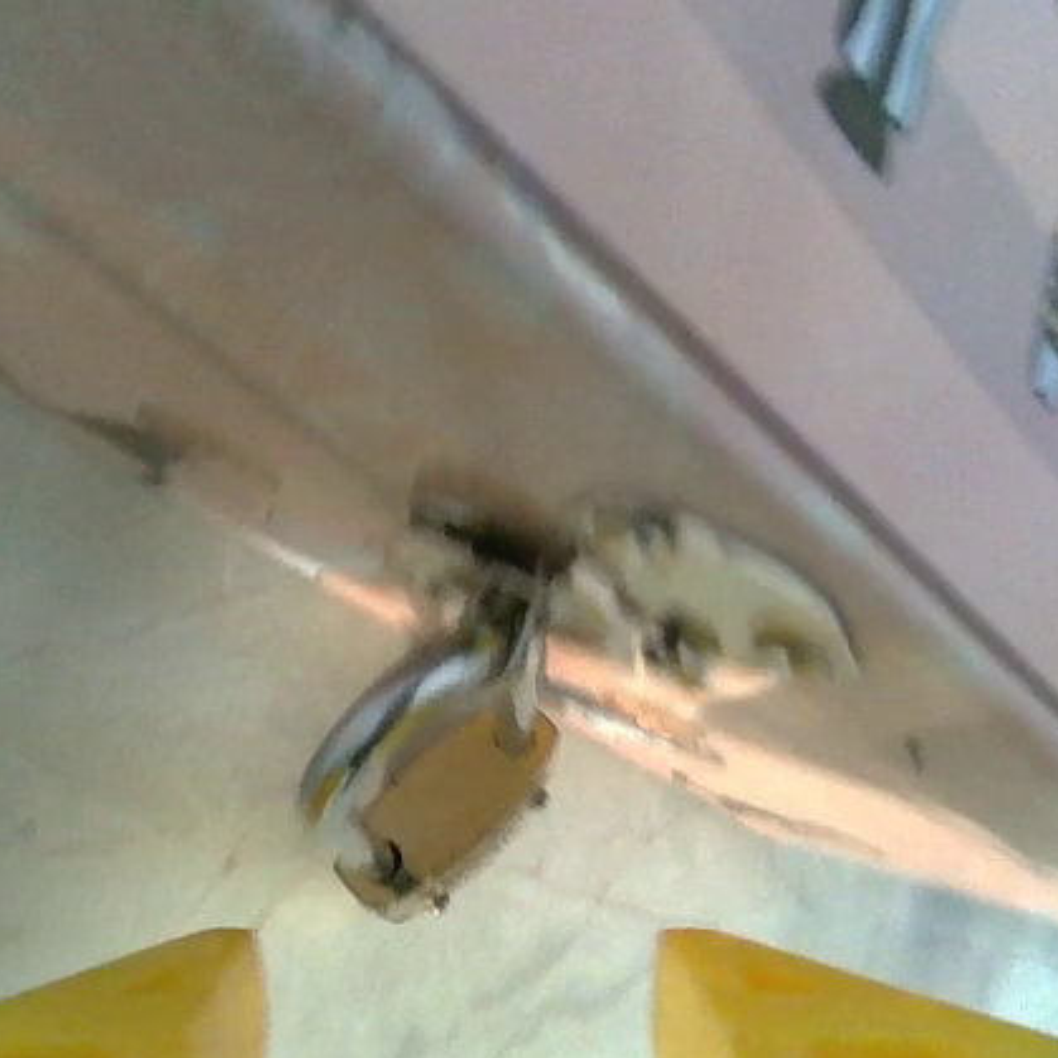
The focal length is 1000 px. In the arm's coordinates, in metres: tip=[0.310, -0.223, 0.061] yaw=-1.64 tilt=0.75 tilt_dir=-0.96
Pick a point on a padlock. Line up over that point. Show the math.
Padlock: at (445, 804)
Spot straight below the gripper: (265, 883)
Gap right in the image: about 0.010 m
Gap up in the image: about 0.013 m
Image right, in the arm's axes = (cos(yaw), sin(yaw)) = (cos(-1.64), sin(-1.64)) = (-0.069, -0.998)
Image up, in the arm's axes = (-sin(yaw), cos(yaw)) = (0.998, -0.069)
Move = gap right * image right + gap up * image up = 0.010 * (-0.069, -0.998) + 0.013 * (0.998, -0.069) = (0.012, -0.011) m
Goal = tip + move = (0.310, -0.223) + (0.012, -0.011) = (0.322, -0.234) m
Distance to move = sqrt(0.012^2 + (-0.011)^2) = 0.016 m
Lined up before the move (within 0.02 m)? 0.016 < 0.02, so yes
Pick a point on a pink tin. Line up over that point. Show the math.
Pink tin: at (869, 304)
Spot straight below the gripper: (265, 883)
Gap right in the image: about -0.007 m (measured parallel to the ground, though from here the point appears right of the landing spot)
Gap up in the image: about 0.052 m
Image right, in the arm's axes = (cos(yaw), sin(yaw)) = (cos(-1.64), sin(-1.64)) = (-0.069, -0.998)
Image up, in the arm's axes = (-sin(yaw), cos(yaw)) = (0.998, -0.069)
Move = gap right * image right + gap up * image up = -0.007 * (-0.069, -0.998) + 0.052 * (0.998, -0.069) = (0.052, 0.003) m
Goal = tip + move = (0.310, -0.223) + (0.052, 0.003) = (0.362, -0.220) m
Distance to move = sqrt(0.052^2 + 0.003^2) = 0.052 m
Lined up before the move (within 0.02 m)? 0.052 >= 0.02, so no
